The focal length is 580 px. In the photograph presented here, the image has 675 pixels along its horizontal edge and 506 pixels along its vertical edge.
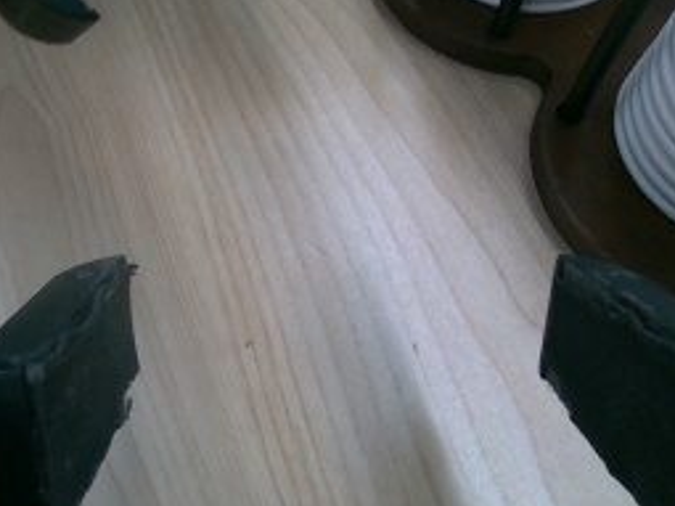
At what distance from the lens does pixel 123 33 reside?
20.9 cm

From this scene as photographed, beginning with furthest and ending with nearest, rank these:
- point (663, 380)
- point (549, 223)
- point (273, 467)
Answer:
point (549, 223) > point (273, 467) > point (663, 380)

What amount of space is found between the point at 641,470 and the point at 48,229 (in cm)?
16.8

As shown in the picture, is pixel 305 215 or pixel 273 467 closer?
pixel 273 467

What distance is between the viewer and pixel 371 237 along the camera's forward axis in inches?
6.96

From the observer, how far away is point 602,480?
15.0 centimetres

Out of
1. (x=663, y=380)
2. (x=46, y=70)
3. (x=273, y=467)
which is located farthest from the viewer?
(x=46, y=70)

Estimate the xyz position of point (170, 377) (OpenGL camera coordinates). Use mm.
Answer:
(-47, -35, -158)

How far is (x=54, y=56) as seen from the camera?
0.205m

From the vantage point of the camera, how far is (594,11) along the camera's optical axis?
0.198 metres

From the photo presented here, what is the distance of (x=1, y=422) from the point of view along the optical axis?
0.061 metres

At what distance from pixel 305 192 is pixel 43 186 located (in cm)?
8.7

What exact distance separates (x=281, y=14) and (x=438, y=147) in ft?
0.260

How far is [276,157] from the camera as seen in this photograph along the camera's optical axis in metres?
0.188

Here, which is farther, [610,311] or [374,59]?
[374,59]

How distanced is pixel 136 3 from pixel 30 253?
106 mm

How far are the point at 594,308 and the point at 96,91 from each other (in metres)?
0.179

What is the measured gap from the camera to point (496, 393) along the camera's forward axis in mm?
159

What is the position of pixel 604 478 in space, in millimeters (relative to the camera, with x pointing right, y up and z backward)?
(68, -57, -150)

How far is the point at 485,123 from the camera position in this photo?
0.194 metres

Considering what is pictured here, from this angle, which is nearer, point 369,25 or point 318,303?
point 318,303

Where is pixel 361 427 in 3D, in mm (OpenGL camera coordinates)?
(6, -47, -154)
